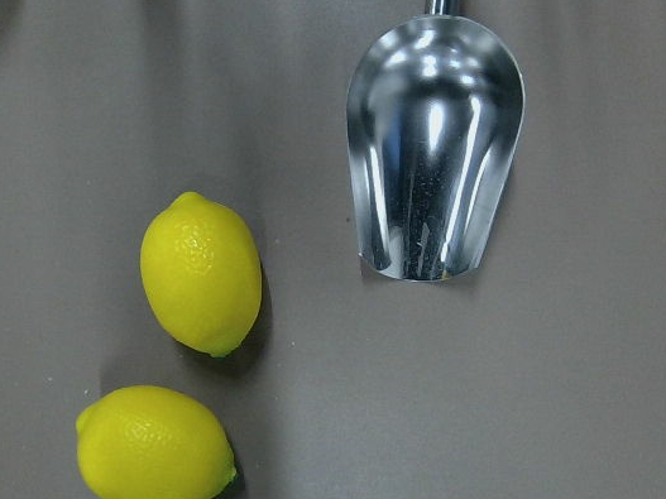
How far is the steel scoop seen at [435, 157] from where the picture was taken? 32.9 cm
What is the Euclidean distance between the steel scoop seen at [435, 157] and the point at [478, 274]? 8.0 cm
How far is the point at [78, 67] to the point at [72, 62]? 0.5 cm
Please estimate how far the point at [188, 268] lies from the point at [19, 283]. 14.1 cm
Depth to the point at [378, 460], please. 36.0 cm
